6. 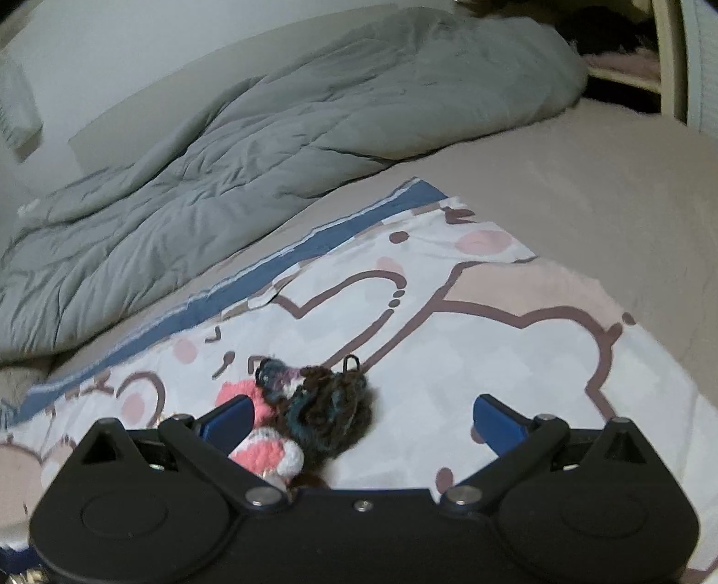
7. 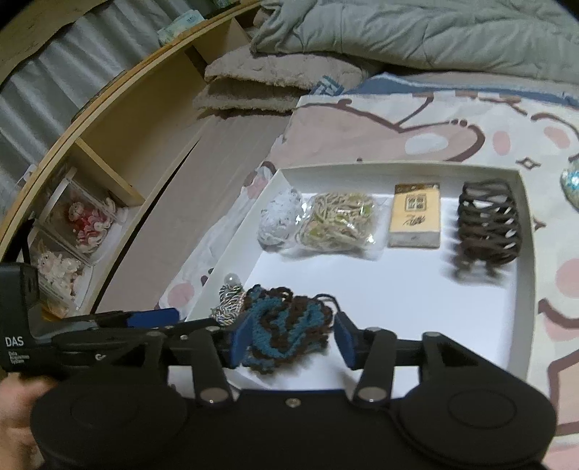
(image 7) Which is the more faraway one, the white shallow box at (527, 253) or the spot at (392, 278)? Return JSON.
{"estimate": "spot at (392, 278)"}
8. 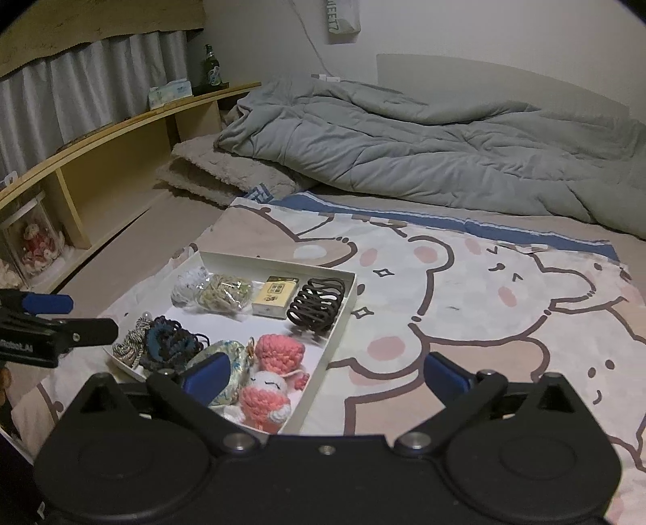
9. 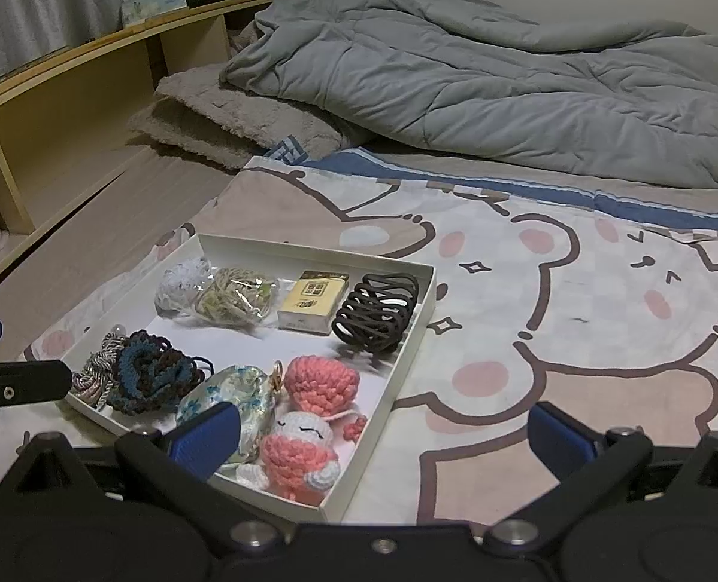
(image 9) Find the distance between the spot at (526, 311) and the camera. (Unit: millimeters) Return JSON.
{"estimate_mm": 431}
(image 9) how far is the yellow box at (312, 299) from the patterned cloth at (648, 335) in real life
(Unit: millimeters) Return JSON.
{"estimate_mm": 347}
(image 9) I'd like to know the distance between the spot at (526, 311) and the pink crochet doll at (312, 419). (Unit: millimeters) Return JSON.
{"estimate_mm": 248}
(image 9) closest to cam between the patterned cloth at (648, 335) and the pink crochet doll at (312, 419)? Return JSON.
{"estimate": "pink crochet doll"}
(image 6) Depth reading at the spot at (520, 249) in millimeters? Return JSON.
{"estimate_mm": 334}
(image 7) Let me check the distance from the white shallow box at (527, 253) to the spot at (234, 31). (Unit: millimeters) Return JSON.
{"estimate_mm": 1066}
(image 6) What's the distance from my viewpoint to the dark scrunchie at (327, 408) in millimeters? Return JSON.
{"estimate_mm": 230}
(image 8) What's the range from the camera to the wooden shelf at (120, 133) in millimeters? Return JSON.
{"estimate_mm": 639}
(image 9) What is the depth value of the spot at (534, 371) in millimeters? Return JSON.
{"estimate_mm": 372}
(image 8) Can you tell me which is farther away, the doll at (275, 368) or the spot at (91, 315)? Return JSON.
{"estimate": "spot at (91, 315)"}
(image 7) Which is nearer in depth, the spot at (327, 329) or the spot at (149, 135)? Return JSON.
{"estimate": "spot at (327, 329)"}
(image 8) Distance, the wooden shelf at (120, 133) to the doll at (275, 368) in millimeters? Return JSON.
{"estimate_mm": 817}
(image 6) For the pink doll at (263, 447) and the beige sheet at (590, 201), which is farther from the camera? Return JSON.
{"estimate": "beige sheet"}
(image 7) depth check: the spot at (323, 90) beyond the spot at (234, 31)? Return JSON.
{"estimate": false}
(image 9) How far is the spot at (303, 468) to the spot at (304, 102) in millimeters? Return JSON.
{"estimate_mm": 714}
